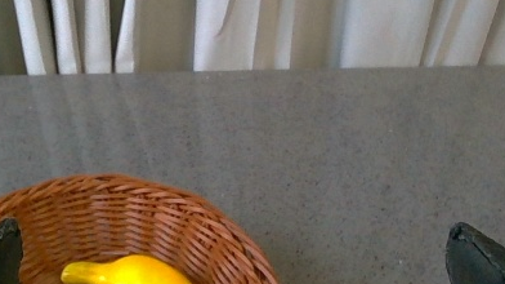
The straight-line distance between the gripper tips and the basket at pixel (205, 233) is 0.246 m.
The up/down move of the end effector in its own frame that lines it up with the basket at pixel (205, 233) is 0.165 m down.
